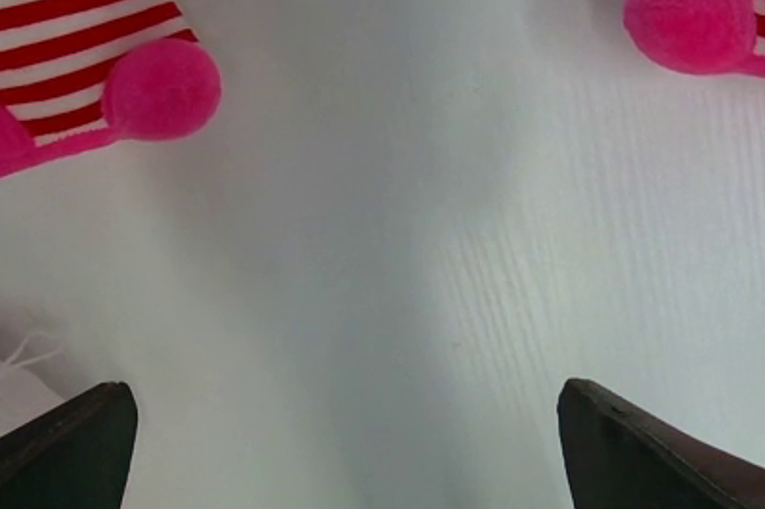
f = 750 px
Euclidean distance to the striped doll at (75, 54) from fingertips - 17.5 centimetres
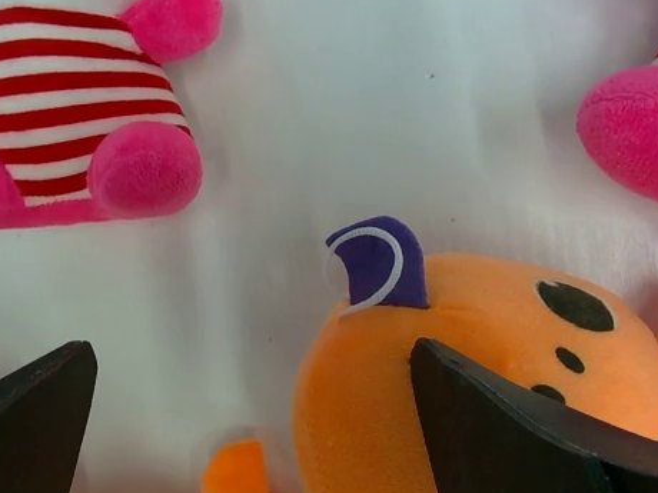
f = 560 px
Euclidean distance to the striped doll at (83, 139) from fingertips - 11.2 centimetres
